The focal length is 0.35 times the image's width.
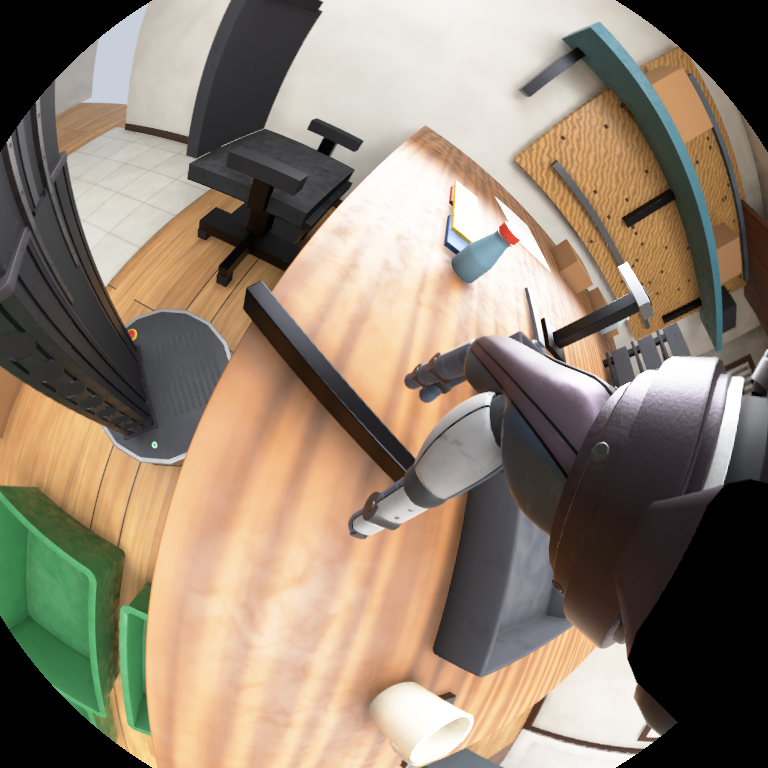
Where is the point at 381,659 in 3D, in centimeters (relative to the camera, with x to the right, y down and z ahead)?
(-0.3, 29.1, 17.9)

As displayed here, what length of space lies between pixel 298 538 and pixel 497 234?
49.3 centimetres

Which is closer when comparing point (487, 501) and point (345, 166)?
point (487, 501)

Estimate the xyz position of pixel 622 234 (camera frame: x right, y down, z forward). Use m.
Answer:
(1.576, -0.988, 1.088)

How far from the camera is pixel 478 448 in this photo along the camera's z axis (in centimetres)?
7.2

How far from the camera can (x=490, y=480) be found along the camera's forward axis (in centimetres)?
28.3

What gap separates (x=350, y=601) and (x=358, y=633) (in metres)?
0.042

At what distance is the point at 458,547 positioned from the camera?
27.2 centimetres

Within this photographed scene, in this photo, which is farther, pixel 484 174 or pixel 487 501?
pixel 484 174

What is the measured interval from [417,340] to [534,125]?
1.649m

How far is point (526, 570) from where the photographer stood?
0.313m

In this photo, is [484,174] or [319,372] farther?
[484,174]

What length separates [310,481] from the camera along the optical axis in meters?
0.219

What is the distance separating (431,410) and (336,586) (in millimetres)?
218

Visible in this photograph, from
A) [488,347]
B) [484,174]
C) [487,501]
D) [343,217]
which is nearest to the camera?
[488,347]

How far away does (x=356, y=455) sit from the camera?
249 millimetres

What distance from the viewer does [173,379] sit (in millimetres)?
658

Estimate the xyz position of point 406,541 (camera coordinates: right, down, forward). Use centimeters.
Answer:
(2.3, 16.2, 24.5)

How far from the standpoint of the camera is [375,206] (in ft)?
1.316

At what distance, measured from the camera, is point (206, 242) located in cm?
106.6

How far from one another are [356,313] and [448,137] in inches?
62.32

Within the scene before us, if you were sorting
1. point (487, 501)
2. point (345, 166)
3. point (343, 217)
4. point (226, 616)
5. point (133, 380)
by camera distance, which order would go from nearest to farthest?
point (226, 616) < point (487, 501) < point (343, 217) < point (133, 380) < point (345, 166)

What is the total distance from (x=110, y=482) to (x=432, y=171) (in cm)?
154.3
